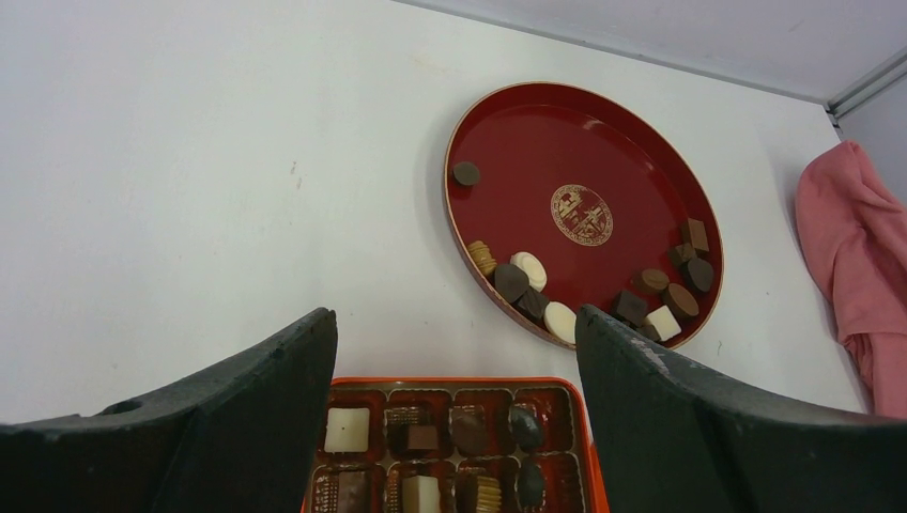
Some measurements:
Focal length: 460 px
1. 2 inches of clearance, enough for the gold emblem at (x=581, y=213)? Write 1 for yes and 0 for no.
0
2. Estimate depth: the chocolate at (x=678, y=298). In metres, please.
0.433 metres.
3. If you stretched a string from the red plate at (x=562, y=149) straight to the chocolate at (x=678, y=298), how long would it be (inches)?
7.5 inches.
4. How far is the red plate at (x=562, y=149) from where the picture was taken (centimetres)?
49.1 centimetres.
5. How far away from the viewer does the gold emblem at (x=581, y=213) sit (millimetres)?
462 millimetres.
